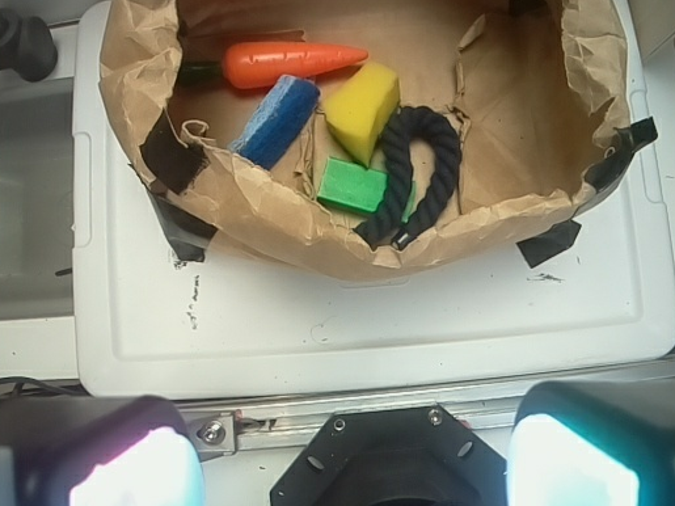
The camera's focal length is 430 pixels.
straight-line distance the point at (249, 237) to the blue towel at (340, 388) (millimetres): no blue towel in view
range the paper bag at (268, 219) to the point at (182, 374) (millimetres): 164
